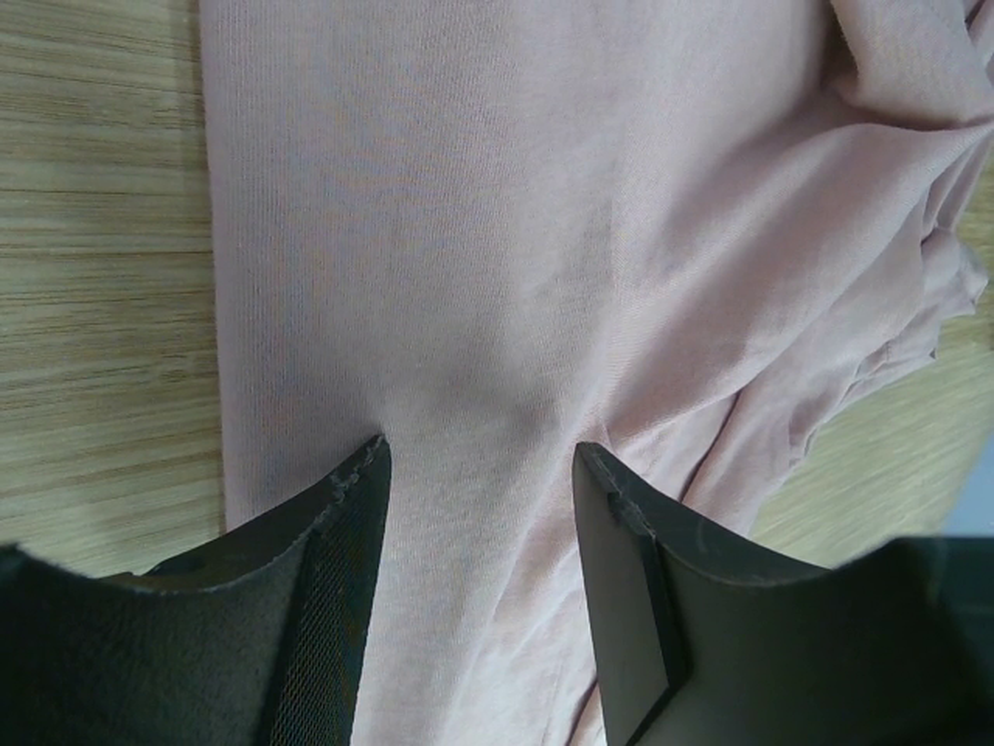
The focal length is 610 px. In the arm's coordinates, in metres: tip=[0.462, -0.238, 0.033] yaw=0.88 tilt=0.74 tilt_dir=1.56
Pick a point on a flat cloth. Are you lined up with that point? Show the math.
Flat cloth: pixel (513, 204)
Spot straight below the gripper: (461, 433)
Error right in the image ≈ 0.014 m
Error up in the image ≈ 0.057 m
Image right, in the arm's axes = (cos(yaw), sin(yaw)) = (cos(0.88), sin(0.88)) = (0.637, 0.771)
Image up, in the arm's axes = (-sin(yaw), cos(yaw)) = (-0.771, 0.637)
Move = error right × image right + error up × image up = 0.014 × (0.637, 0.771) + 0.057 × (-0.771, 0.637) = (-0.035, 0.047) m
Target = tip + move = (0.462, -0.238) + (-0.035, 0.047) = (0.427, -0.191) m
Distance to move = √((-0.035)² + 0.047²) = 0.059 m
Lined up (within 0.02 m)? 0.059 ≥ 0.02, so no
